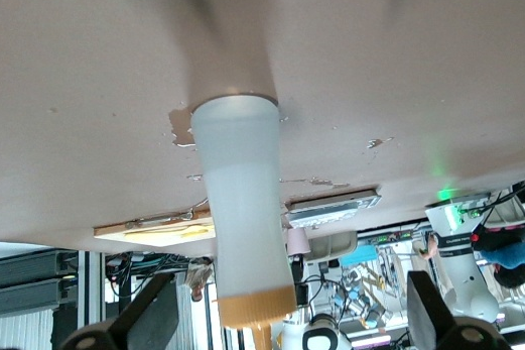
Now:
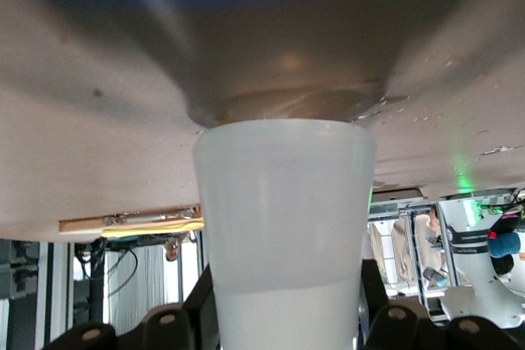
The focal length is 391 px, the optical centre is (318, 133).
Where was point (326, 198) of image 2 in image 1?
[207, 151]
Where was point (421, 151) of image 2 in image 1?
[316, 145]
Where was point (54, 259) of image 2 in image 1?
[90, 268]
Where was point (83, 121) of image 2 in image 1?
[110, 129]
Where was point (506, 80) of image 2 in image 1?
[294, 96]
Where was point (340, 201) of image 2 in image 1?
[214, 152]
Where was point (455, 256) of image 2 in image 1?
[442, 260]
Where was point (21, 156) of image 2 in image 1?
[81, 153]
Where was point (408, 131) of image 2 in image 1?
[283, 129]
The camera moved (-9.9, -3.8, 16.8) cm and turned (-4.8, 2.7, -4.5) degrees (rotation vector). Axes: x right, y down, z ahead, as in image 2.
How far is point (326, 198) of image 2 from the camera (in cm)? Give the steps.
In image 1: (207, 151)
Lens distortion: small
Without the rotation = (207, 151) rotated by (4.8, -2.7, 4.5) degrees = (187, 109)
Shift in x = 187 - 326 = -139 px
Pixels from centre = 187 - 318 = -131 px
Depth = (focal length · move right - pixels from centre · move ahead) / shift = (391 · (-9.9) - (-131) · 16.8) / (-139) = (-3870.9 - (-2200.8)) / (-139) = -1670.1 / (-139) = 12.0 cm
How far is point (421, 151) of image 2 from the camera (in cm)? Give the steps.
In image 1: (316, 145)
Lens distortion: small
Without the rotation = (316, 145) rotated by (4.8, -2.7, 4.5) degrees = (298, 111)
Shift in x = 298 - 421 = -123 px
Pixels from centre = 298 - 318 = -20 px
Depth = (focal length · move right - pixels from centre · move ahead) / shift = (391 · (-9.9) - (-20) · 16.8) / (-123) = (-3870.9 - (-336)) / (-123) = -3534.9 / (-123) = 28.7 cm
